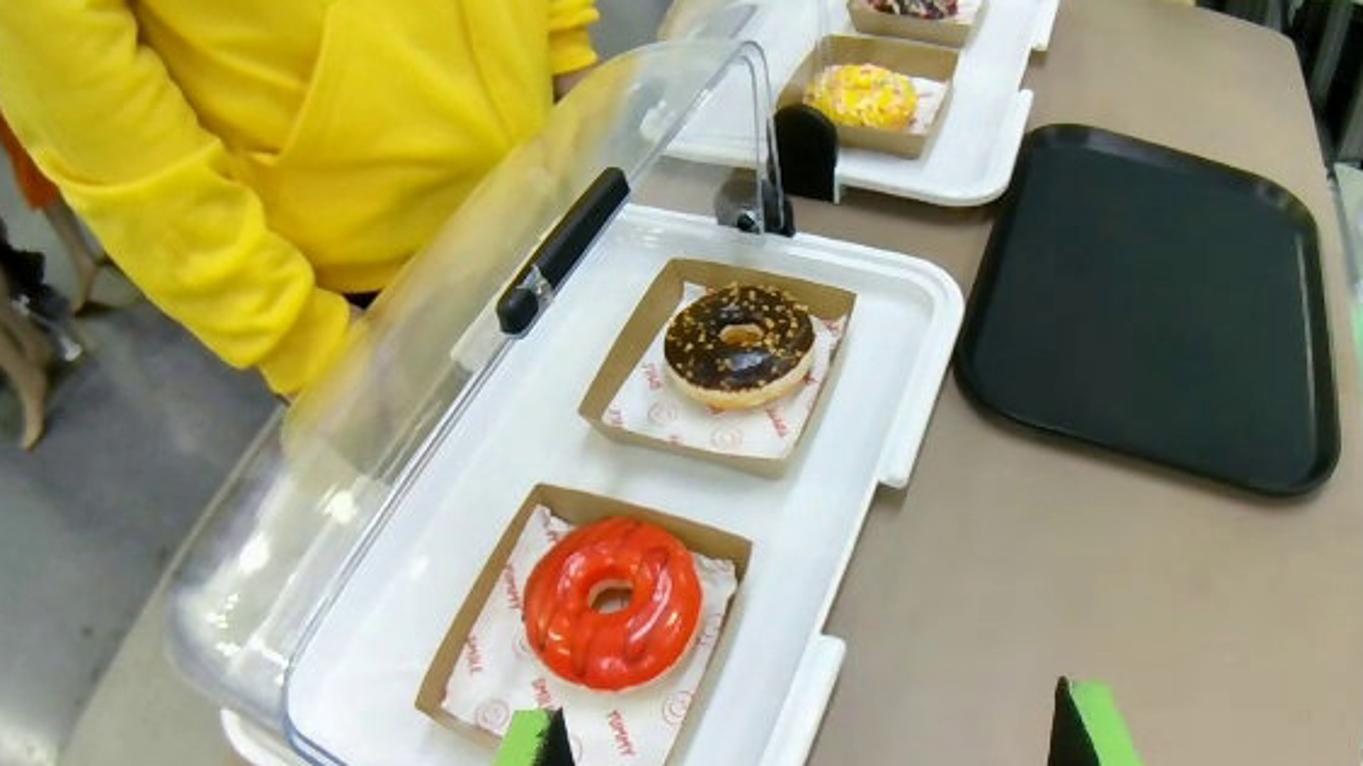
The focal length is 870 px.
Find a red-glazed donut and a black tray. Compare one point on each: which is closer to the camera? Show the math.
Red-glazed donut: at (602, 650), depth ≈ 41.3 cm
Black tray: at (1145, 316), depth ≈ 56.2 cm
Depths: 41.3 < 56.2
Answer: red-glazed donut
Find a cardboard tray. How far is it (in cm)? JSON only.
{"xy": [828, 304], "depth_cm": 55.7}
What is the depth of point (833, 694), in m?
0.431
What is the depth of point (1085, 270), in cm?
59.0
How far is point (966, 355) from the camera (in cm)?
54.4
